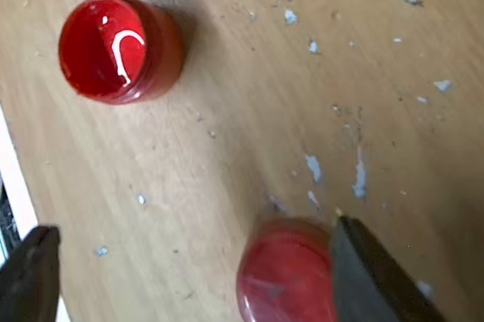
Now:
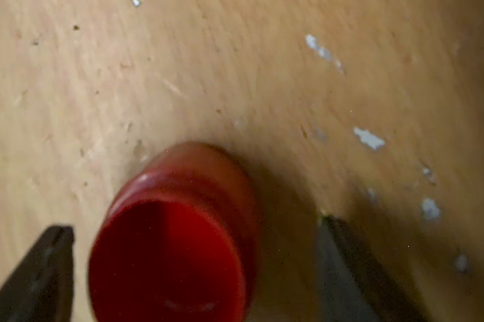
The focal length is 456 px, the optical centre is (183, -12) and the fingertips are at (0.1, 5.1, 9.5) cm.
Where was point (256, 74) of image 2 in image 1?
out of view
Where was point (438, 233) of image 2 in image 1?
[296, 31]
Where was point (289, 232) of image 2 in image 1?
[201, 50]
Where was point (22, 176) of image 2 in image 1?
[31, 51]
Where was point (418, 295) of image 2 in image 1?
[287, 73]
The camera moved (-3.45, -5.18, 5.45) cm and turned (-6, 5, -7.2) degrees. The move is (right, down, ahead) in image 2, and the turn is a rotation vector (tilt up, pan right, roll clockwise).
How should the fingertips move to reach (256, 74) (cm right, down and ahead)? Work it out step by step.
In image 1: out of view, so can't triangulate
Depth by eye ≈ 11.5 cm
Right of the camera ≈ 1.8 cm
Down from the camera ≈ 2.0 cm
From the fingertips = (right, down, depth) - fingertips = (1.8, 2.0, 11.5) - (0.1, 5.1, 9.5) = (1.7, -3.1, 2.0) cm
Between the fingers? no
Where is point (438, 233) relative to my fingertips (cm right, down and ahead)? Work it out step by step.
In image 1: (296, 31)
Lens distortion: small
With the camera's turn undone = (296, 31) rotated by (6, -5, 7.2) degrees = (251, -6)
Parallax in y = -6 - 233 = -239 px
Pixels from centre = -6 - (-12) = 6 px
Depth = (focal length × move down - pixels from centre × move ahead) / parallax = (456 × (-5.18) - 6 × 5.45) / (-239) = (-2362.08 - 32.7) / (-239) = -2394.78 / (-239) = 10.0 cm
Right of the camera ≈ 5.6 cm
Down from the camera ≈ 5.0 cm
From the fingertips = (right, down, depth) - fingertips = (5.6, 5.0, 10.0) - (0.1, 5.1, 9.5) = (5.5, -0.1, 0.5) cm
Between the fingers? no
